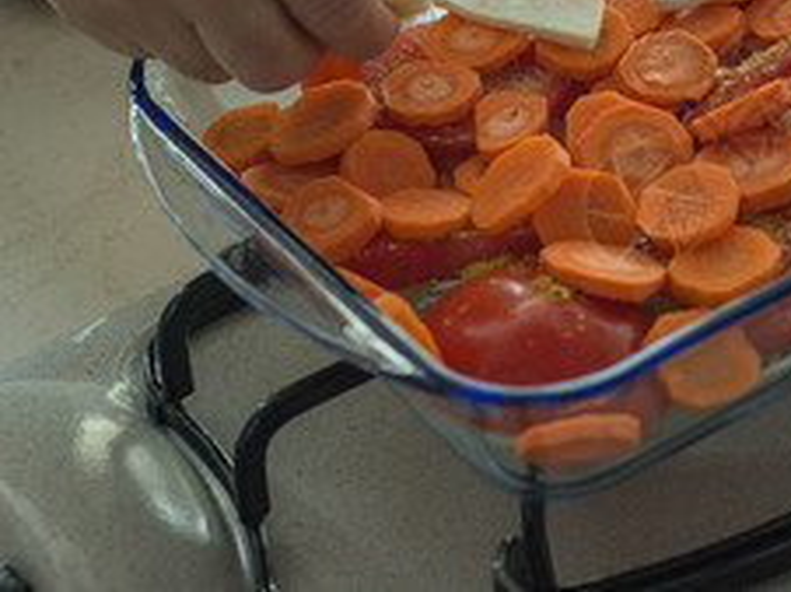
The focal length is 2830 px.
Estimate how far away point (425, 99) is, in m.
0.832
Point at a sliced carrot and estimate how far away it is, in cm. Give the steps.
Pixel: (579, 439)
Edge pixels: (516, 450), (642, 432)
Apparent size = √((642 - 516)² + (450 - 432)²) = 127 px
Physical size ≈ 3.2 cm
Depth = focal length × physical size / apparent size = 2830 × 3.2 / 127 = 71.3 cm
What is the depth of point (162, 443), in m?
0.816
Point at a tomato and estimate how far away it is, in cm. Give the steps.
Pixel: (530, 327)
Edge pixels: (425, 317), (642, 334)
Apparent size = √((642 - 425)² + (334 - 317)²) = 218 px
Physical size ≈ 5.7 cm
Depth = focal length × physical size / apparent size = 2830 × 5.7 / 218 = 74.0 cm
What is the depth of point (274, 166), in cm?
82.0
